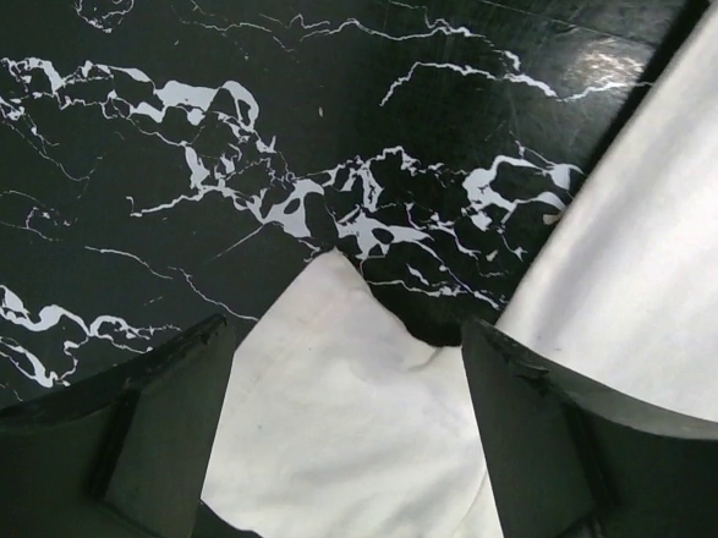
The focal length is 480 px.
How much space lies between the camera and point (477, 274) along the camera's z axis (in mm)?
201

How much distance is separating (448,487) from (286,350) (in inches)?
4.16

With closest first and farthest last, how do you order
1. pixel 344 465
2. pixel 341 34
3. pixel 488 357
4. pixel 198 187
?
pixel 488 357, pixel 341 34, pixel 198 187, pixel 344 465

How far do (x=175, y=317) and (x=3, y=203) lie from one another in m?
0.118

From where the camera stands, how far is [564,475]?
0.079 m

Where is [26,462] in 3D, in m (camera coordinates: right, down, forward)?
(-0.040, 0.023, 0.056)

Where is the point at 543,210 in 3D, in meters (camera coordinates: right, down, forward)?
(0.072, -0.023, 0.186)

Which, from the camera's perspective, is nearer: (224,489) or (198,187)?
(198,187)

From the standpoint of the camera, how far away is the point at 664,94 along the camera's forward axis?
0.153 m

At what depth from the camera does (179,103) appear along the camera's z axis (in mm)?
212

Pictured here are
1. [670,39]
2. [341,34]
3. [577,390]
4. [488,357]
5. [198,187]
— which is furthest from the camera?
[198,187]

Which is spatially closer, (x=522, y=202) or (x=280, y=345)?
(x=522, y=202)

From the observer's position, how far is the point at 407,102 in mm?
186

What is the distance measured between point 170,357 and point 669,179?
0.165 meters

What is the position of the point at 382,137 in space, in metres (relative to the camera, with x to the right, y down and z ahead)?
(0.009, -0.053, 0.193)

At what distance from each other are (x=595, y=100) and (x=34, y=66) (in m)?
0.250

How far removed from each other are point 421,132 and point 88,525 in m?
0.163

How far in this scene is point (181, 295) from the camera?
247 mm

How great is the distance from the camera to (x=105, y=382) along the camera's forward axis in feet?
0.298

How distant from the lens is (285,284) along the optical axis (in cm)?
22.8

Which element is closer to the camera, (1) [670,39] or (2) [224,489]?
(1) [670,39]

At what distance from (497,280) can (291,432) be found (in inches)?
5.37

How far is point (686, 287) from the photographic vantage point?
0.563ft
